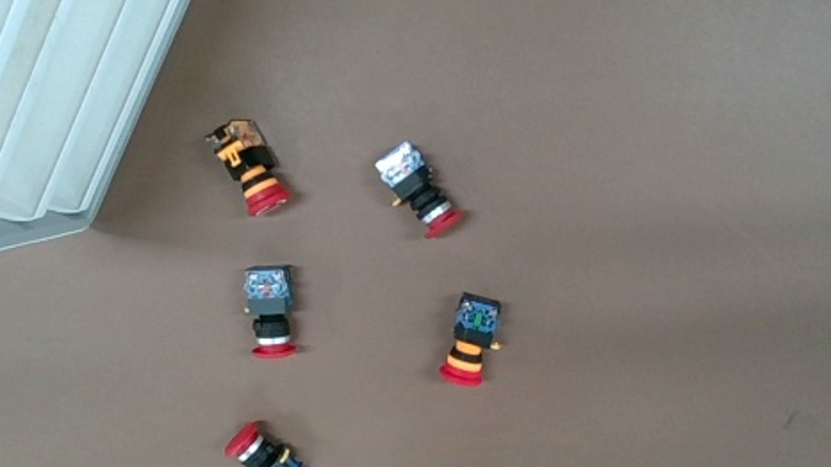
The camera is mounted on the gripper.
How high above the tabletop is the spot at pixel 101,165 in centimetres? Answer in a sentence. Its height is 2.0cm.
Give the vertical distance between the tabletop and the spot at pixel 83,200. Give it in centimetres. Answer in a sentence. Its height is 2.2cm.
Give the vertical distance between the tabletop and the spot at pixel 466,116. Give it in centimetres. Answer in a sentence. Its height is 0.0cm.
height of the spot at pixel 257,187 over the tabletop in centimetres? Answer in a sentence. Its height is 3.2cm.
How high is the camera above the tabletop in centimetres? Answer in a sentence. It's 59.5cm up.
